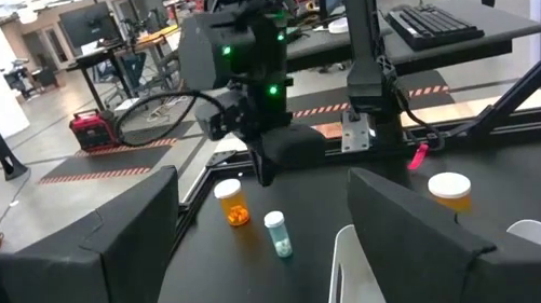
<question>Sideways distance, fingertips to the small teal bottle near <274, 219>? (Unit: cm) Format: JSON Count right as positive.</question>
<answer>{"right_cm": 4.6}</answer>
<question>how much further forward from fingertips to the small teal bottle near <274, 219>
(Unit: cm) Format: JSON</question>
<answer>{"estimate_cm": 30.9}</answer>
